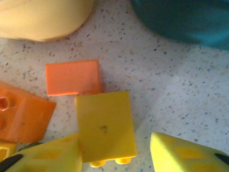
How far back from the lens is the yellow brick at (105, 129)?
The yellow brick at (105, 129) sits about 80 mm away.
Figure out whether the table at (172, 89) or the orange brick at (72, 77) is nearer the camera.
Looks like the orange brick.
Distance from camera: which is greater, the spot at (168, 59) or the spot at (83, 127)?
It's the spot at (168, 59).
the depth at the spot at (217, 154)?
Roughly 62 mm from the viewpoint.
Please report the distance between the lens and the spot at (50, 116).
The depth is 111 mm.
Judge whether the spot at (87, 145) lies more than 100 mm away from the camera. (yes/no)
no
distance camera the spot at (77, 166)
Roughly 78 mm.
